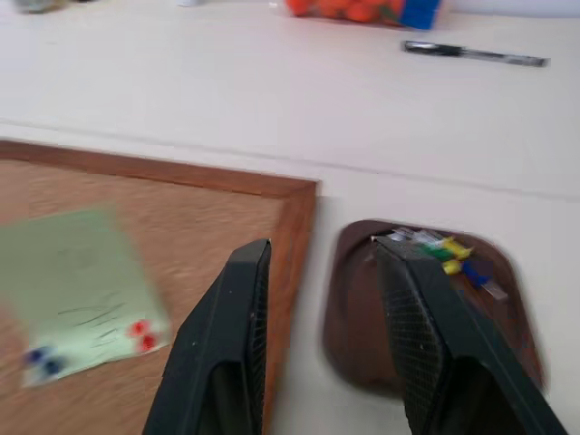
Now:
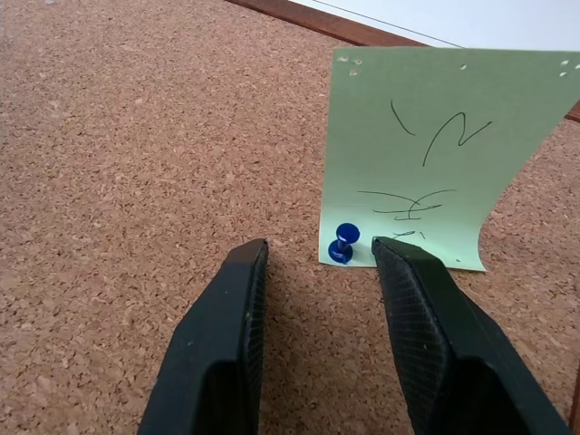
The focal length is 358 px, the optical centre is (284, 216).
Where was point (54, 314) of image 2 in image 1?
out of view
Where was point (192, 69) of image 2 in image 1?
out of view
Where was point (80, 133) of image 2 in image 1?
out of view
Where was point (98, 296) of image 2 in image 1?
out of view
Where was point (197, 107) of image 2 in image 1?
out of view
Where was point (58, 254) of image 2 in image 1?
out of view
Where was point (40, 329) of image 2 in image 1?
out of view
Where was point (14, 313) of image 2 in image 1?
out of view
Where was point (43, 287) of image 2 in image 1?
out of view
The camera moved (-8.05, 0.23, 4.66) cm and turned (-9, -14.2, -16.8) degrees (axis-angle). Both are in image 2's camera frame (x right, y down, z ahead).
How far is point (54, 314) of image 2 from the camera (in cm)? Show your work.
Match in image 1: out of view, so can't triangulate
Estimated depth ≈ 9.7 cm
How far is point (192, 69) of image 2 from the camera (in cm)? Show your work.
Match in image 1: out of view, so can't triangulate
Estimated depth ≈ 16.7 cm
